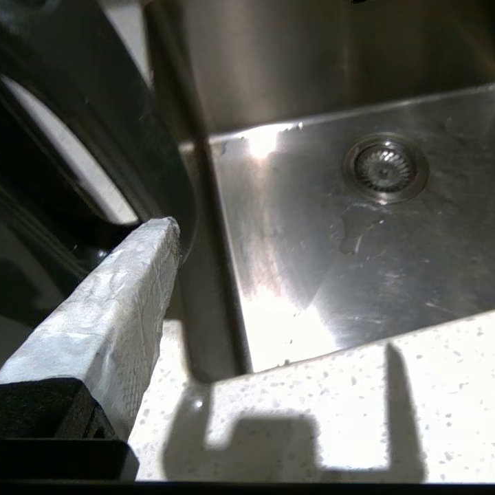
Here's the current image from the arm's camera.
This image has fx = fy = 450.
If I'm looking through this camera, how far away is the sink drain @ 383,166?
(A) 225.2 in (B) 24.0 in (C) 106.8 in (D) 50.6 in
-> (B) 24.0 in
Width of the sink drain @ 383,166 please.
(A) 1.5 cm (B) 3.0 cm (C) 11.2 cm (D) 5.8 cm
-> (C) 11.2 cm
